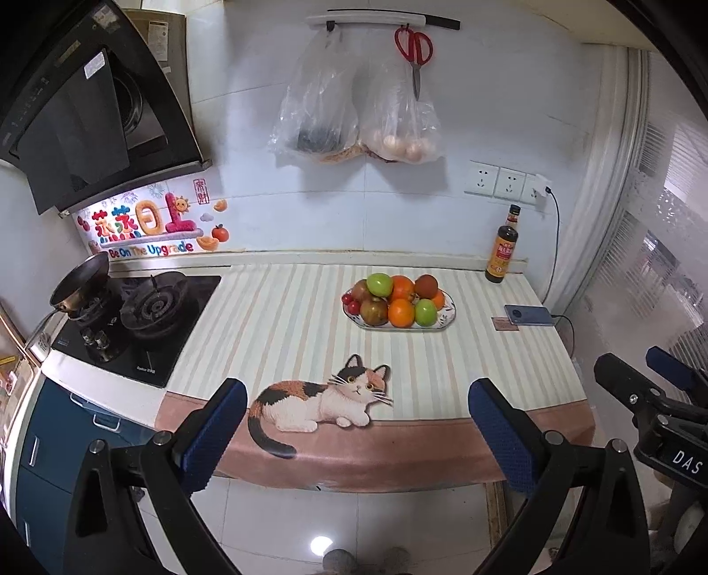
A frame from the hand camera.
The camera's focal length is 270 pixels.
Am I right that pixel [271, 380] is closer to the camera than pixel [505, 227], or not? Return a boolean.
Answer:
True
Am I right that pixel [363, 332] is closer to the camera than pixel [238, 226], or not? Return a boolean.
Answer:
True
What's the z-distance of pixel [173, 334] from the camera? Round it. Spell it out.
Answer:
Fifty-nine centimetres.
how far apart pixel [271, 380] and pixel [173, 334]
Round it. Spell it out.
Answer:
Thirty-two centimetres.
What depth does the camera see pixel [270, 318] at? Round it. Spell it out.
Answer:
Sixty-five centimetres.
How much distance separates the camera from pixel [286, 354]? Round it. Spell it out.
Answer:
Fifty-seven centimetres.
